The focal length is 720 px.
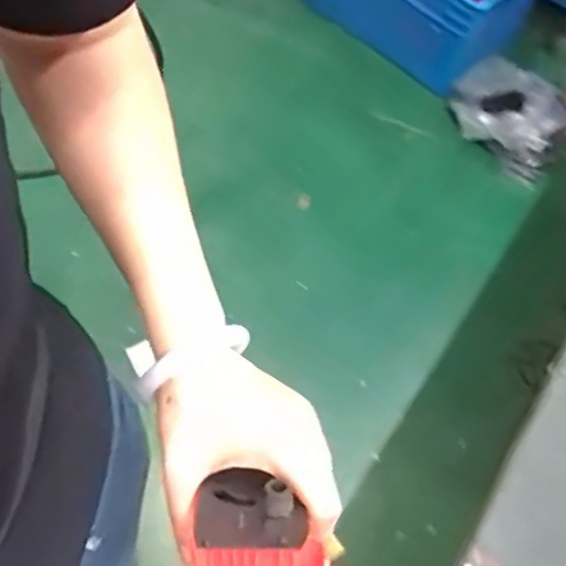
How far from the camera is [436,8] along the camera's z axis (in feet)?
5.43

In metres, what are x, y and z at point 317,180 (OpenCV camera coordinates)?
(0.081, -0.238, 1.667)

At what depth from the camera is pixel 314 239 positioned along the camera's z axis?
160.4 cm

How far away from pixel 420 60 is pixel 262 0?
1.503ft

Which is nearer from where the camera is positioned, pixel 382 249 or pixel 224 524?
pixel 224 524

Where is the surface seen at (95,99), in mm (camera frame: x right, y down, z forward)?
(-97, -96, 376)

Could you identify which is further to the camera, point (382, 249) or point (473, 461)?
point (382, 249)

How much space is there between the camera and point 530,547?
0.56m

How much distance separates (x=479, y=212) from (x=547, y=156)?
0.696 feet

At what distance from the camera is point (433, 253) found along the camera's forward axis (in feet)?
5.24

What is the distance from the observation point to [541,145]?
1654 mm

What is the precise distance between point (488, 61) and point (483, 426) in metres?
0.88

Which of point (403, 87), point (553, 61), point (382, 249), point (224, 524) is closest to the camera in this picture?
point (224, 524)

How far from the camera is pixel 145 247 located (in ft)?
1.32

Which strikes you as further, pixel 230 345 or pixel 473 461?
pixel 473 461

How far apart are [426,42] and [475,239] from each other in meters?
0.51

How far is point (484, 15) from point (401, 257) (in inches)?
22.21

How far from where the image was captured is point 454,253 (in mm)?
1591

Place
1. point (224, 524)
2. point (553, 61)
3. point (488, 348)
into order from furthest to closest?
point (553, 61), point (488, 348), point (224, 524)

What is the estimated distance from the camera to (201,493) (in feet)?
1.30

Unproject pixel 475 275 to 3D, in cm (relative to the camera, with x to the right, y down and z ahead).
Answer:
(42.4, -1.7, 156.4)

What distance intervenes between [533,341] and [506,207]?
1.173 ft

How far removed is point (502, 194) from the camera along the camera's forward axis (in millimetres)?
1656
